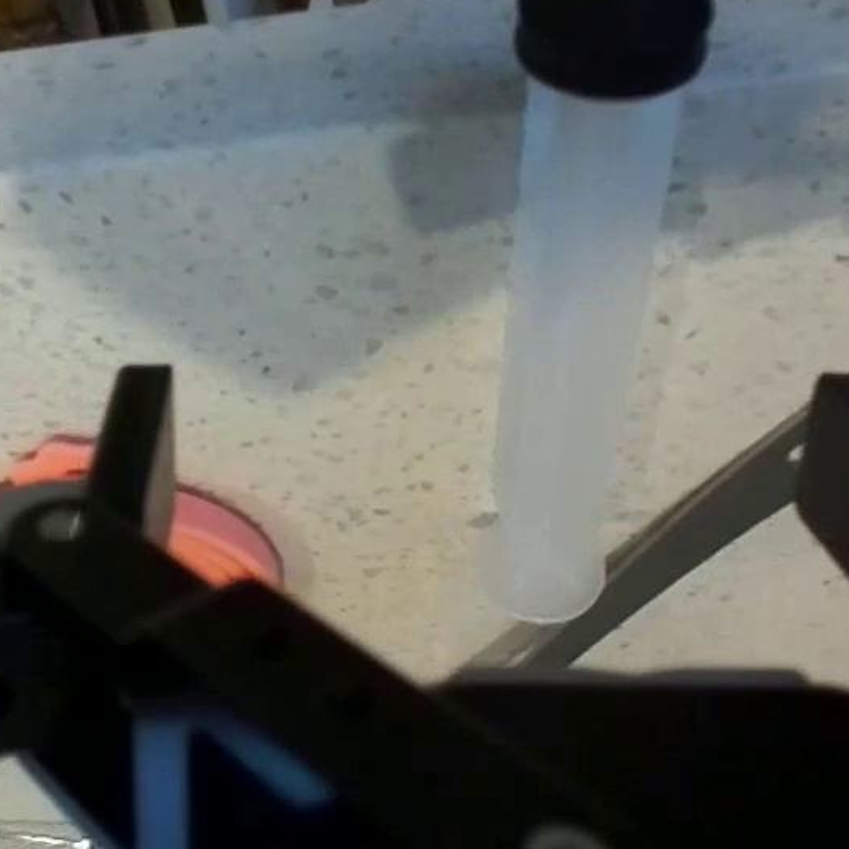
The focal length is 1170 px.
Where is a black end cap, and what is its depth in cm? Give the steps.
Location: (616, 13)
Edge pixels: (517, 29), (709, 29)
Apparent size = 709 − 517 = 192 px
True size ≈ 2.6 cm
Distance from the camera = focal length × true size / apparent size = 1170 × 2.6 / 192 = 15.8 cm
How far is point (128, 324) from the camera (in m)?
0.23
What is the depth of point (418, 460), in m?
0.27
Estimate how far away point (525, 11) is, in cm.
17.4
